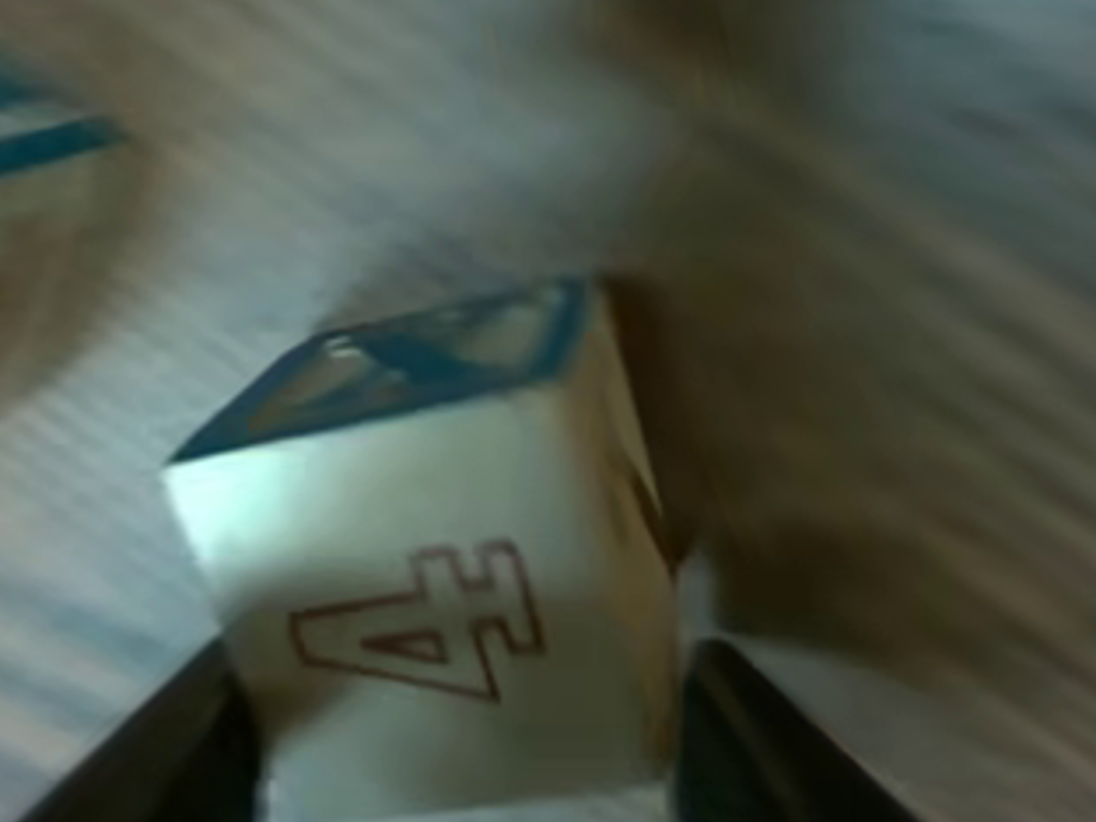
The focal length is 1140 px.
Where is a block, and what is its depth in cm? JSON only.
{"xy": [414, 501], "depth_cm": 7.6}
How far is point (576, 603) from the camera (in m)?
0.076
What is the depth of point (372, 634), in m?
0.079
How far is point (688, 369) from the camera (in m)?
0.100
